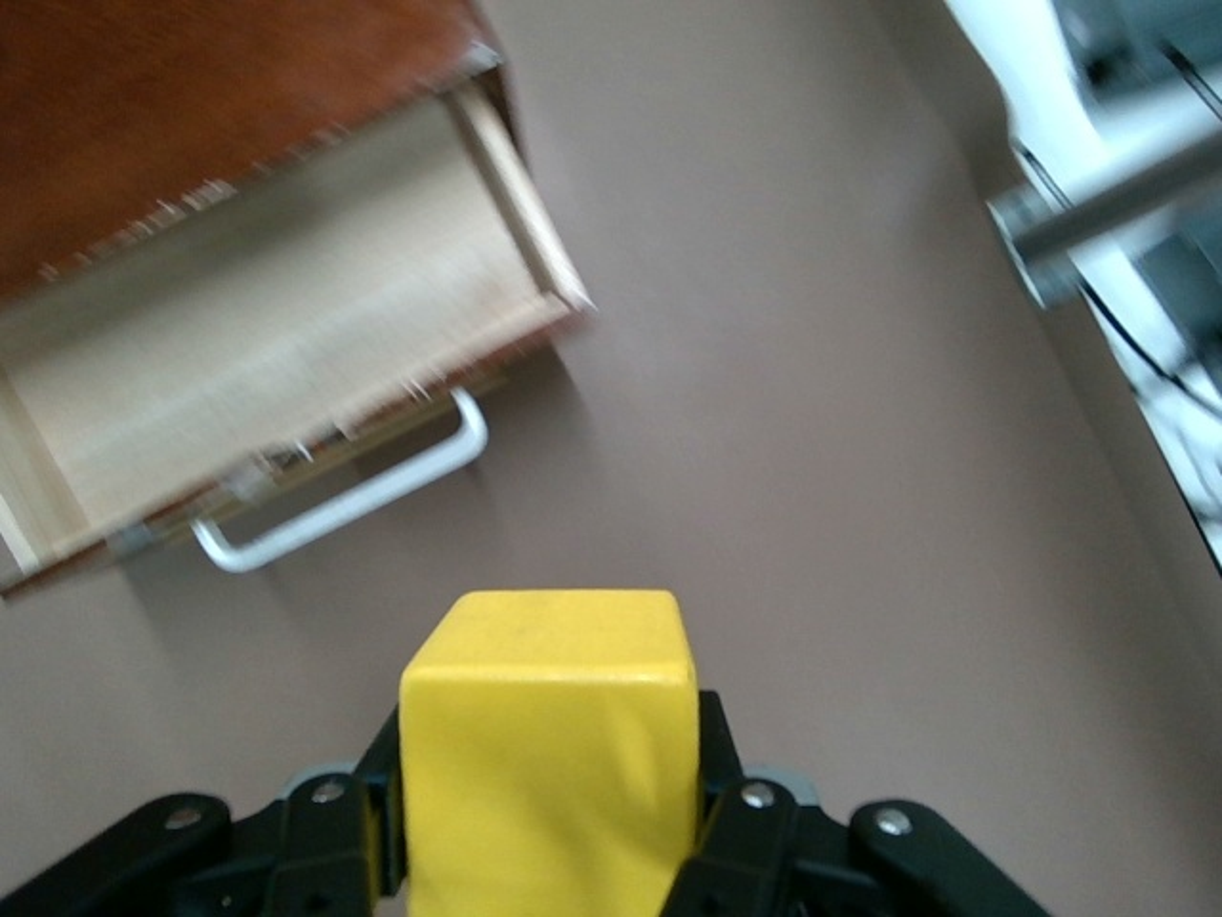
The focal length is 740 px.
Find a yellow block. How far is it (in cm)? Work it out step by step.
Position in the image: (548, 717)
Edge pixels: (403, 753), (697, 753)
Span in the image = 697 − 403 = 294 px
Actual span ≈ 4.9 cm
Depth = focal length × actual span ÷ span in the image = 740 × 4.9 ÷ 294 = 12.3 cm
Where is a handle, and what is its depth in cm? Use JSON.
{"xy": [461, 449], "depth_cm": 39.8}
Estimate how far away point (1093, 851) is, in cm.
57.9
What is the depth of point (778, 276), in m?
0.56
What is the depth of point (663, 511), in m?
0.56
